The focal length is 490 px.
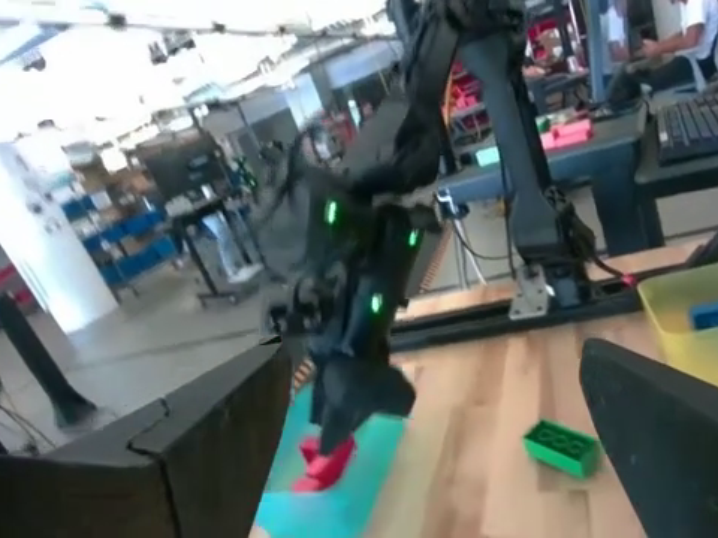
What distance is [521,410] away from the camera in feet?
1.679

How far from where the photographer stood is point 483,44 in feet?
1.712

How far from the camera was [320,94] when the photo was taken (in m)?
5.079

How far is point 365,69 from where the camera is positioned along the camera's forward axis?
16.551 ft

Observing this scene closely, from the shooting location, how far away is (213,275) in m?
4.479

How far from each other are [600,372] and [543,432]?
0.388 meters

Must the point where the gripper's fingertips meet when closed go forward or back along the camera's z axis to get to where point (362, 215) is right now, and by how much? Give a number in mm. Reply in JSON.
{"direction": "forward", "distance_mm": 247}

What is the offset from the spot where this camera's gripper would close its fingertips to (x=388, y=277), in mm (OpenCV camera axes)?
(5, -14, 268)

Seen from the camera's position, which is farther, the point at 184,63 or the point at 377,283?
the point at 184,63

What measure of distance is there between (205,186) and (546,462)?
159.14 inches

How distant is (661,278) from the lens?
1.728 feet

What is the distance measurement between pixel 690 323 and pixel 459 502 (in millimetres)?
313

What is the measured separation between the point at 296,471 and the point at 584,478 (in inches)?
12.19

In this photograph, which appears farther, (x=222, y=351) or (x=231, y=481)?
(x=222, y=351)

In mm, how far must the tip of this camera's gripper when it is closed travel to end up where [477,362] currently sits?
547

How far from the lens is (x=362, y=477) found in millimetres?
461

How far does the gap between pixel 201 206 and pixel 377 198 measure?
4002mm

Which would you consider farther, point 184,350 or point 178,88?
point 178,88

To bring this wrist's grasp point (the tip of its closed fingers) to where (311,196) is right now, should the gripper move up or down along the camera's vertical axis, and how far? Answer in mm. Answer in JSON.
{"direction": "up", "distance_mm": 69}

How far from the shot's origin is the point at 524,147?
0.557 m

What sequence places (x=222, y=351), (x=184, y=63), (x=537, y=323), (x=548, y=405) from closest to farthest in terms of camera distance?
(x=548, y=405)
(x=537, y=323)
(x=222, y=351)
(x=184, y=63)

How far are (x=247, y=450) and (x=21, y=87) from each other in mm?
5543

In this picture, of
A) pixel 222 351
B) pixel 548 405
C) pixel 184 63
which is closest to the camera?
pixel 548 405

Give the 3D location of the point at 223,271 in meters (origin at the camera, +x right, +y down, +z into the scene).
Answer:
(-1.202, 0.022, 4.431)

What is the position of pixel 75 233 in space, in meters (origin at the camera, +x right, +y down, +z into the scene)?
(-2.773, -0.343, 4.944)

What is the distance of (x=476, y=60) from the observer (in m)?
0.532

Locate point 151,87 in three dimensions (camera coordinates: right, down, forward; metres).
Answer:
(-2.025, -1.782, 4.902)
